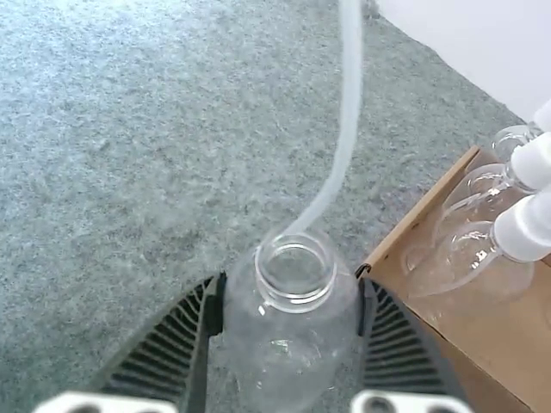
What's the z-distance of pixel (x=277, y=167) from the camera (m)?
0.317 meters

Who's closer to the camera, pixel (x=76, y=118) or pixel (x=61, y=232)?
Pixel (x=61, y=232)

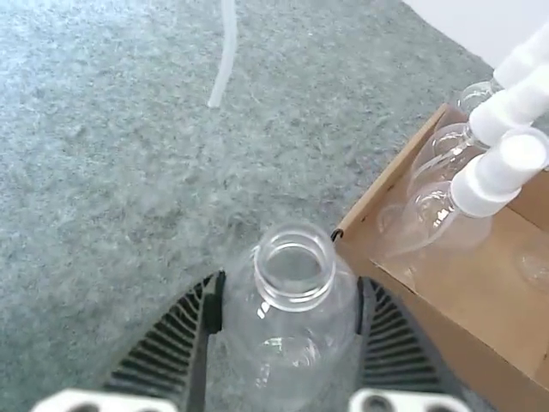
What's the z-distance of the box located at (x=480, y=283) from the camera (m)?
0.279 meters

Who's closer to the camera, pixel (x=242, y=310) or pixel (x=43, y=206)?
Pixel (x=242, y=310)

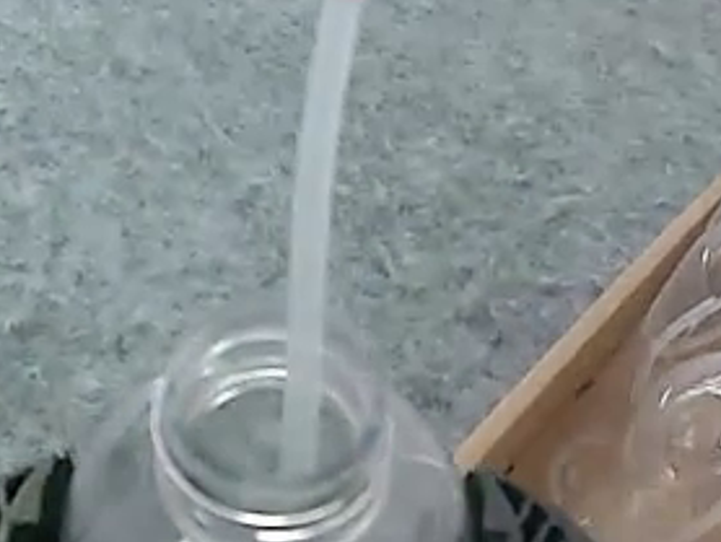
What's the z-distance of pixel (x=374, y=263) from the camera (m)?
0.352 meters

